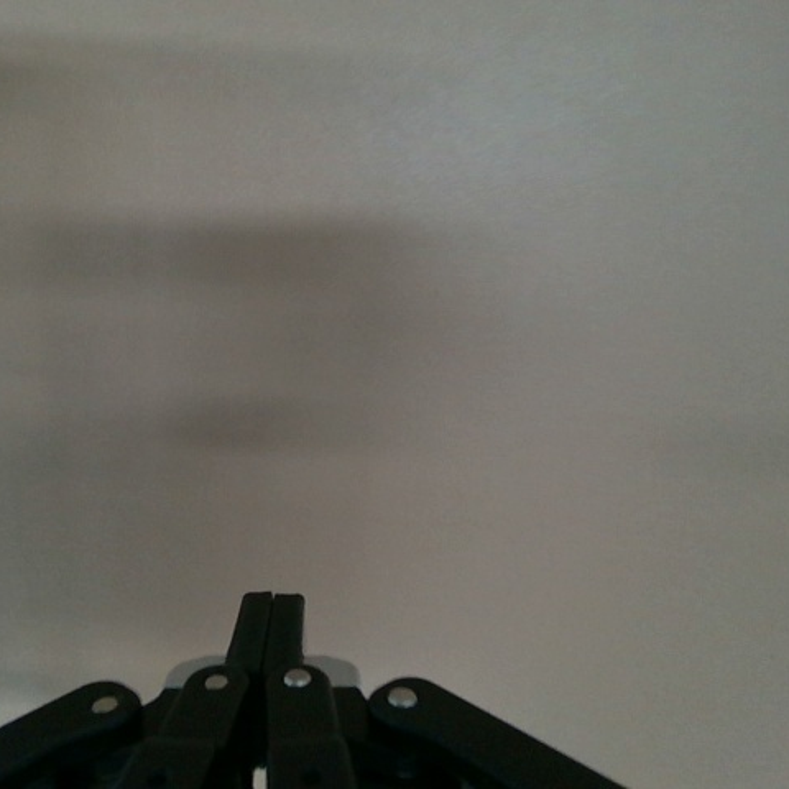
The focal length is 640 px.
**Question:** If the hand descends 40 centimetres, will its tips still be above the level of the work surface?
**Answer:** no

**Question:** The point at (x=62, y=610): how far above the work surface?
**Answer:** 0.0 centimetres

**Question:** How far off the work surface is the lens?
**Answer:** 33.8 centimetres

